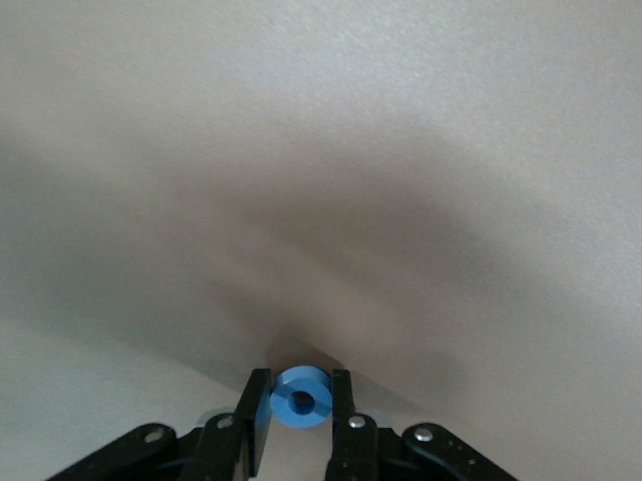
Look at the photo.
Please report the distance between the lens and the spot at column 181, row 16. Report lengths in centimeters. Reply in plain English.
That's 12.1 cm.

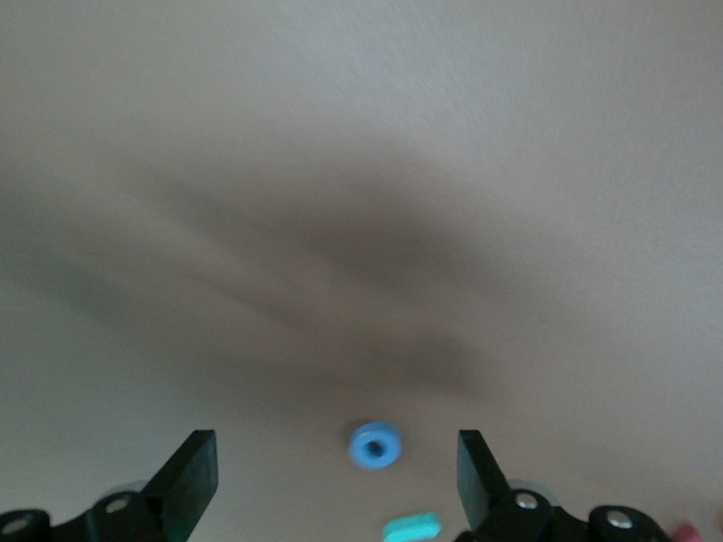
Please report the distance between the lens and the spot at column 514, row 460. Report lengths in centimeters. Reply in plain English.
That's 23.5 cm.

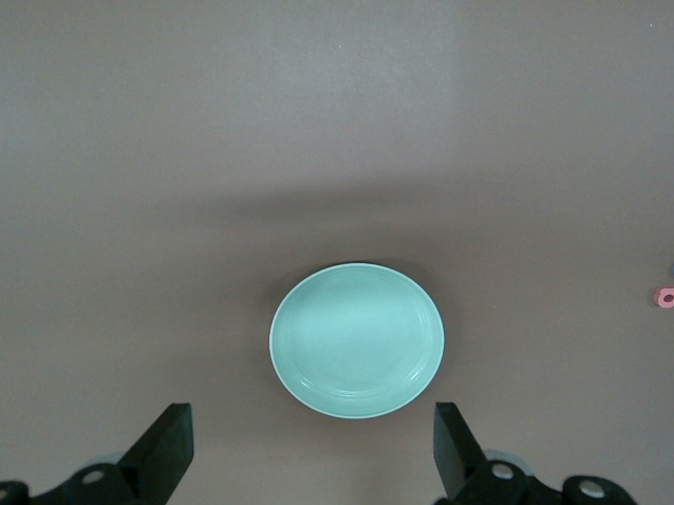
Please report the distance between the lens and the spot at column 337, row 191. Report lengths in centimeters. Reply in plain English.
That's 44.1 cm.

